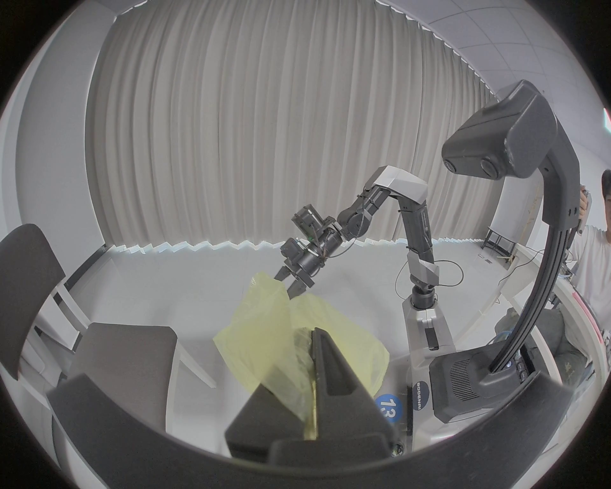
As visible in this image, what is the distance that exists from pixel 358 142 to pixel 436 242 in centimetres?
168.9

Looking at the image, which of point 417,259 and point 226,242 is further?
point 226,242

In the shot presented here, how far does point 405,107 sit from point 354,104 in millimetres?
504

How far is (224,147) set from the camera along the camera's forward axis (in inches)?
44.55

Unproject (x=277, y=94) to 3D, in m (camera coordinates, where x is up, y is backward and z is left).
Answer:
(1.146, -0.971, 0.226)

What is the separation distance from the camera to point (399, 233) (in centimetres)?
193.1

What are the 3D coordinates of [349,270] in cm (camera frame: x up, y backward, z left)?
(-22.4, -140.2, -37.6)

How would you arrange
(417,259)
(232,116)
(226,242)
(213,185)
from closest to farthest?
(417,259)
(232,116)
(213,185)
(226,242)

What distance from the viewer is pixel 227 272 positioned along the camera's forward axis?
3.953ft

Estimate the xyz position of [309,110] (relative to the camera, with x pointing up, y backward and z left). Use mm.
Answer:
(1054, -1066, -22)

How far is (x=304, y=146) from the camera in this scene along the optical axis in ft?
4.018

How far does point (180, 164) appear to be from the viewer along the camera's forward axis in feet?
3.507

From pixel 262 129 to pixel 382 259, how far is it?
162.2 centimetres

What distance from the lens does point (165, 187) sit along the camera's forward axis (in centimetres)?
113.0

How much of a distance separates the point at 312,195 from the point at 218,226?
92.5 centimetres

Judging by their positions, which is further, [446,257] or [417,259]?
[446,257]

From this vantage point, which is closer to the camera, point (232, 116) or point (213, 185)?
point (232, 116)

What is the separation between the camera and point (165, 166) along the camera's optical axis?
1.058m

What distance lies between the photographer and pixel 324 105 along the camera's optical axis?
1.055 metres

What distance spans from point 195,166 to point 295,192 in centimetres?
89.9

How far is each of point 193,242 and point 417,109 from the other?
248.2 cm

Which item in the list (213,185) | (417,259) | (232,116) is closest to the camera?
(417,259)

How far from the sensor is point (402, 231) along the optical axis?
6.240 feet
